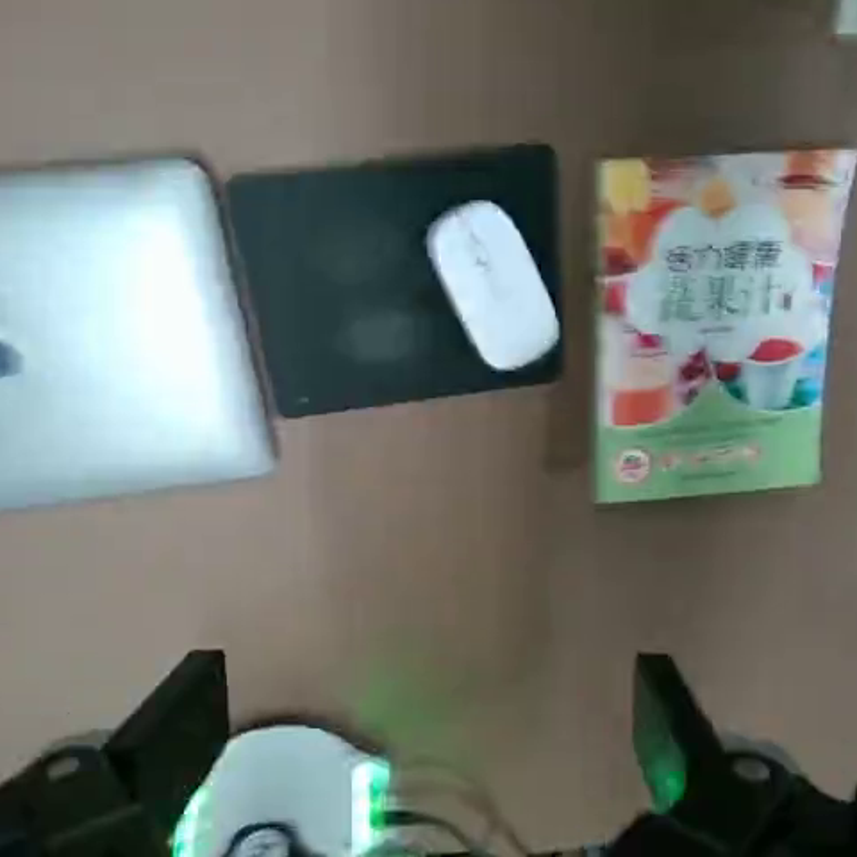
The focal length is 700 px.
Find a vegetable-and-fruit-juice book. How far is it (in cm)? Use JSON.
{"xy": [716, 263], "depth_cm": 47.9}
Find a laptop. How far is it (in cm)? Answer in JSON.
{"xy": [79, 366], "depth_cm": 44.3}
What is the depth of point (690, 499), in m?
0.577
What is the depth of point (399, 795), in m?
0.670
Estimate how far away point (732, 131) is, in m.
0.455
